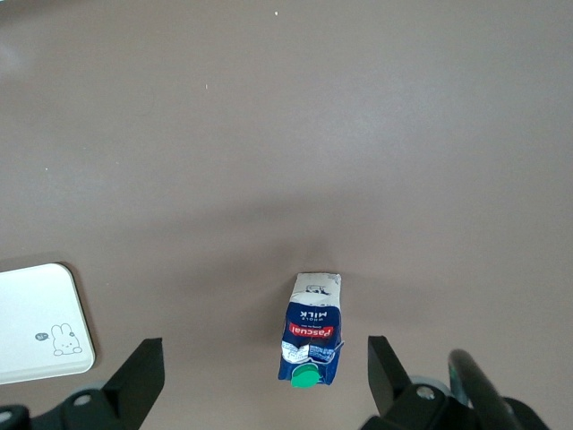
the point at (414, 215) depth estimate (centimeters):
56.3
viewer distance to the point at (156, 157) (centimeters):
58.9
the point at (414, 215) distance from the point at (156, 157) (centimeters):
44.2
